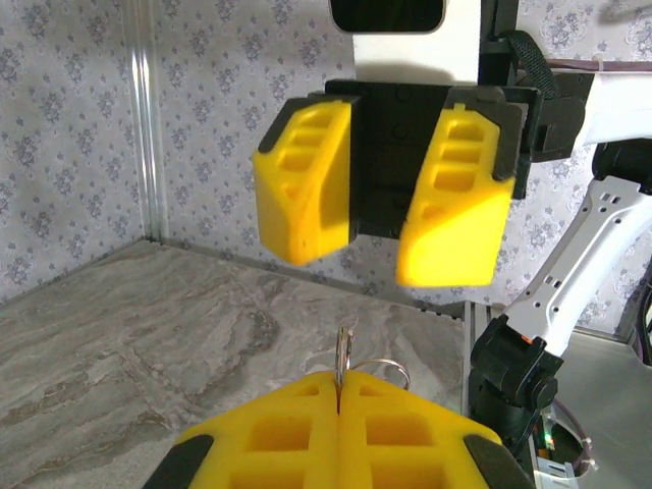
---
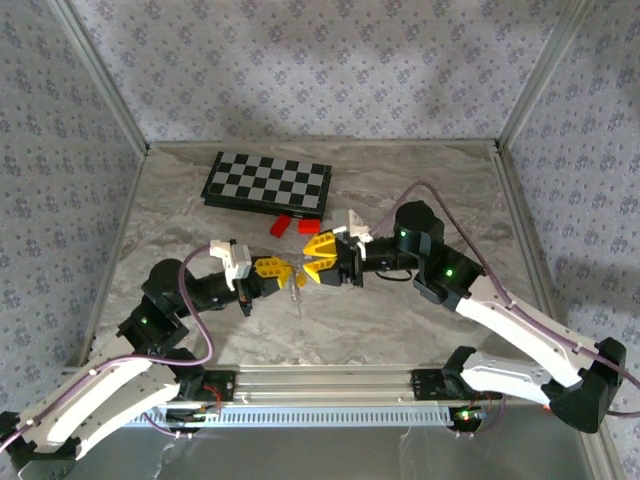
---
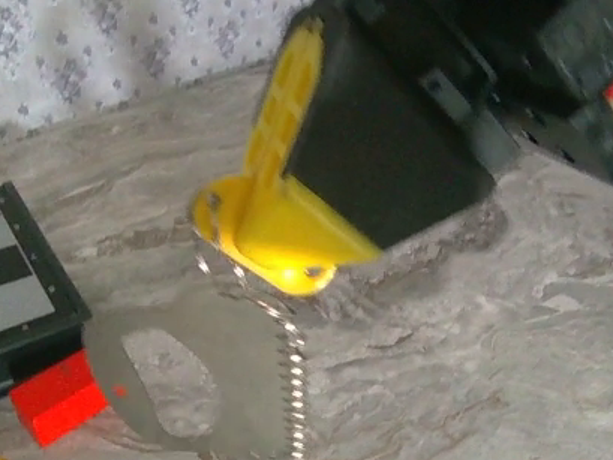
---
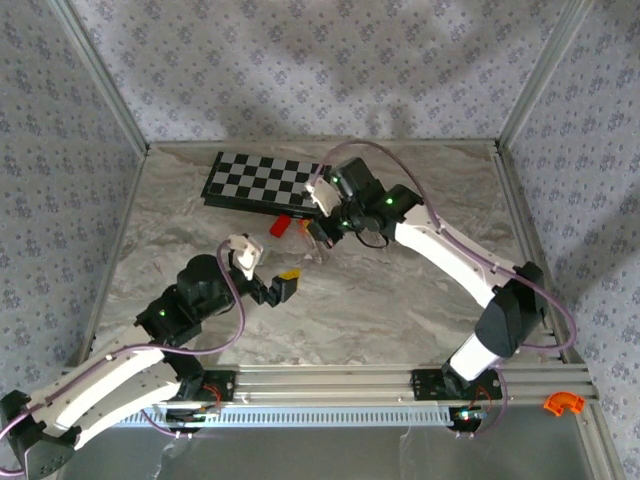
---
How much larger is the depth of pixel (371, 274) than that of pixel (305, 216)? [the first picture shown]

0.731 m

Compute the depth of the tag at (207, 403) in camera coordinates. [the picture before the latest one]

0.382 m

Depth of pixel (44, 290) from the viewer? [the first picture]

0.686 m

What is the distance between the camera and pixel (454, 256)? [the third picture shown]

0.531 m

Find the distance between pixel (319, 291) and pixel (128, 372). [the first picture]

0.357 m

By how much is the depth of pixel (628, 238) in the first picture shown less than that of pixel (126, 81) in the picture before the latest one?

0.321 m

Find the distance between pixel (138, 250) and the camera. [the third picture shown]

0.497 m

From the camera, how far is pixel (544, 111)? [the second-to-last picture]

0.131 m

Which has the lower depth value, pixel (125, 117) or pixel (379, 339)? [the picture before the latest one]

Pixel (379, 339)

